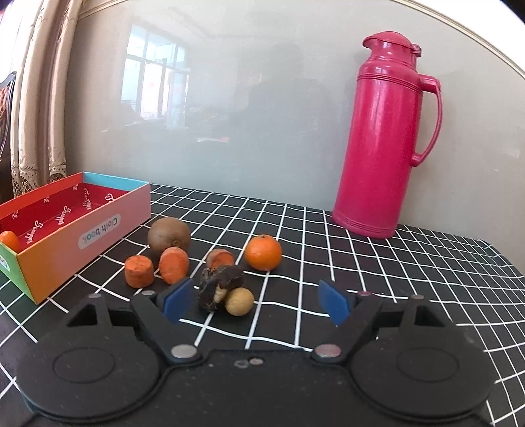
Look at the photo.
(1) Grasp planning: width of the mandarin? Tell me briefly.
Solution: About 41 mm.
(2) depth of the small tan fruit at 240,301
Tell me briefly.
Solution: 197 mm.
(3) Tell me the distance between the tray at 82,243 and the small tan fruit at 240,301. Tell me briefly.
Solution: About 182 mm apart.
(4) Which is more close to camera, the kiwi or the dark shrivelled fruit at 220,285? Tell me briefly.
Solution: Going with the dark shrivelled fruit.
(5) Of the mandarin and the checked tablecloth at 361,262, which one is farther from the camera? Answer in a sentence.
Solution: The checked tablecloth is further.
